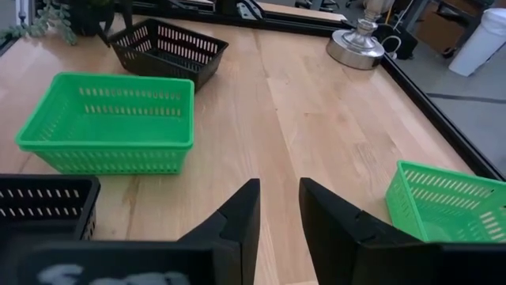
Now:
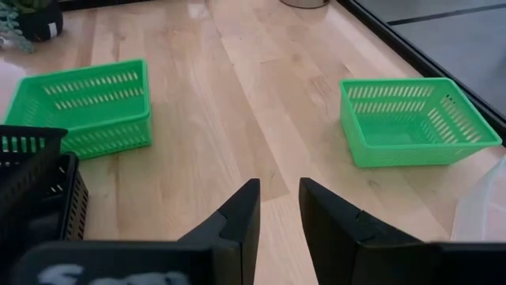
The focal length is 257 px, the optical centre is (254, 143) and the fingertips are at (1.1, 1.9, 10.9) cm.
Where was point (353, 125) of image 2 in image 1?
[407, 209]
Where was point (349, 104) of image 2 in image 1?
[407, 187]
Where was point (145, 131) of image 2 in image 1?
[180, 161]
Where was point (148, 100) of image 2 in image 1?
[192, 130]
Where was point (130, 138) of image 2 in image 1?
[161, 164]
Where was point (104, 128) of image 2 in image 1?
[139, 149]
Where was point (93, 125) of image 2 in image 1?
[129, 144]
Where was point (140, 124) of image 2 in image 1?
[178, 153]
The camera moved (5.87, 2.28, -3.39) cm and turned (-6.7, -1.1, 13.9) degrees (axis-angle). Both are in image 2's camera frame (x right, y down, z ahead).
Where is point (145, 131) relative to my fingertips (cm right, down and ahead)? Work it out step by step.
Same point in image 1: (180, 161)
Lens distortion: small
With the camera's turn undone = (180, 161) rotated by (6.7, 1.1, -13.9) degrees = (188, 148)
Parallax in x = 188 - 145 = 43 px
Pixels from centre = 188 - 254 = -66 px
Depth = (focal length * move right - pixels from centre * move ahead) / parallax = (257 * 5.87 - (-66) * (-3.39)) / 43 = (1508.59 - 223.74) / 43 = 1284.85 / 43 = 29.9 cm
Right of the camera = (x - centre x) * depth / focal length = (145 - 254) * 29.9 / 257 = -12.7 cm
Down from the camera = (y - centre y) * depth / focal length = (131 - 143) * 29.9 / 257 = -1.4 cm
From the fingertips = (right, down, depth) - fingertips = (-12.7, -1.4, 29.9) - (1.1, 1.9, 10.9) = (-13.8, -3.3, 19.0) cm
Between the fingers? no
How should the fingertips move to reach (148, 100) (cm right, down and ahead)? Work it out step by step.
Same point in image 1: (192, 130)
Lens distortion: small
With the camera's turn undone = (192, 130) rotated by (6.7, 1.1, -13.9) degrees = (192, 115)
Parallax in x = 192 - 148 = 44 px
Pixels from centre = 192 - 254 = -62 px
Depth = (focal length * move right - pixels from centre * move ahead) / parallax = (257 * 5.87 - (-62) * (-3.39)) / 44 = (1508.59 - 210.18) / 44 = 1298.41 / 44 = 29.5 cm
Right of the camera = (x - centre x) * depth / focal length = (148 - 254) * 29.5 / 257 = -12.2 cm
Down from the camera = (y - centre y) * depth / focal length = (100 - 143) * 29.5 / 257 = -4.9 cm
From the fingertips = (right, down, depth) - fingertips = (-12.2, -4.9, 29.5) - (1.1, 1.9, 10.9) = (-13.3, -6.8, 18.6) cm
Between the fingers? no
